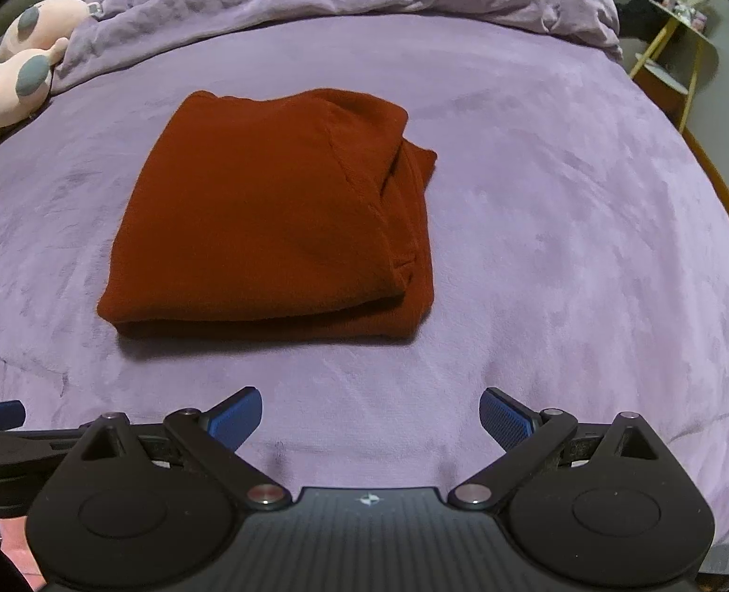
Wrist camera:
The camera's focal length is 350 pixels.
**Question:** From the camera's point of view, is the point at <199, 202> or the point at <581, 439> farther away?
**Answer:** point at <199, 202>

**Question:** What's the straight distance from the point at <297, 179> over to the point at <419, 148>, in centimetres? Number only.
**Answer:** 13.4

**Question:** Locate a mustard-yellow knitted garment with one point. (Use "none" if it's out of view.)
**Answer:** none

